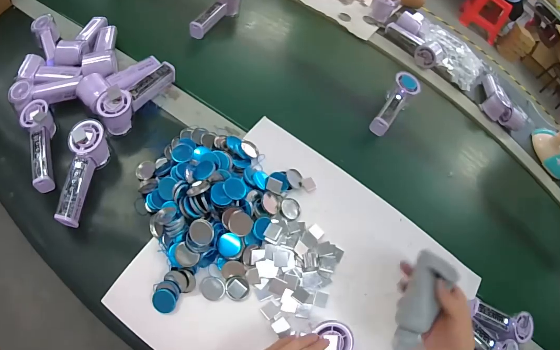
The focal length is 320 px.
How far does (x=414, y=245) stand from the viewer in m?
0.468

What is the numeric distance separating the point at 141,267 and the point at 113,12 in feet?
2.508

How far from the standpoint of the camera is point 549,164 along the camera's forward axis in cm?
64.7

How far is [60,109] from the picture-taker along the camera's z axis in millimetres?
469

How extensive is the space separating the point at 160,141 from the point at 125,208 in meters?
0.118

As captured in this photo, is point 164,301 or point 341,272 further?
point 341,272

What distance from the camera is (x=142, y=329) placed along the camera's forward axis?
1.142ft

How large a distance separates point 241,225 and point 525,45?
293.5 cm

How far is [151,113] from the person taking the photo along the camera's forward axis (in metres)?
0.486

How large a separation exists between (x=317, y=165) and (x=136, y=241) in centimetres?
28.9

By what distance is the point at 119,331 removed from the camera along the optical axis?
343mm

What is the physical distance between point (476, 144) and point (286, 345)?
0.613m

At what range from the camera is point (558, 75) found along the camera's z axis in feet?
6.538

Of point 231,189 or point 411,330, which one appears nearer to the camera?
point 411,330

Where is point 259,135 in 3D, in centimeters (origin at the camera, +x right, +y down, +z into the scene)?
(-3.3, -6.3, 50.1)

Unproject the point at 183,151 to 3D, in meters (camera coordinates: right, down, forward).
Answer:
(-0.136, -0.033, 0.437)

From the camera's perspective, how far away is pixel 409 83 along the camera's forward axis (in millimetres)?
581

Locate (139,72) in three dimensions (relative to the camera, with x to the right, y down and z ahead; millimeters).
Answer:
(-230, -172, 474)

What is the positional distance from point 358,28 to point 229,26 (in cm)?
30.4

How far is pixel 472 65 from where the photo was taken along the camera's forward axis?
70.9 cm
